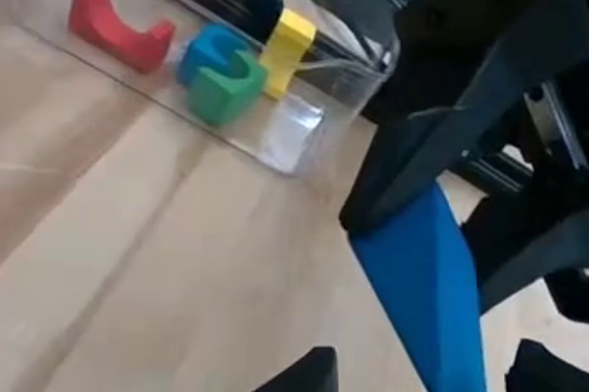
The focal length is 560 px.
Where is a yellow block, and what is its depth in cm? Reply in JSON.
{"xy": [294, 31], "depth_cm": 43.1}
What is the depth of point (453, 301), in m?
0.121
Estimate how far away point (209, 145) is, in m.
0.397
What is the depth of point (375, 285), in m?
0.124
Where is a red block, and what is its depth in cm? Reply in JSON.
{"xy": [137, 49], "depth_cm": 39.5}
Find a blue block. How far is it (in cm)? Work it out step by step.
Pixel: (215, 45)
Edges: (186, 85), (232, 31)
Size in the image = √((232 - 186)² + (85 - 31)²) = 71 px
Physical size ≈ 5.2 cm
Depth = focal length × physical size / size in the image = 560 × 5.2 / 71 = 41.0 cm
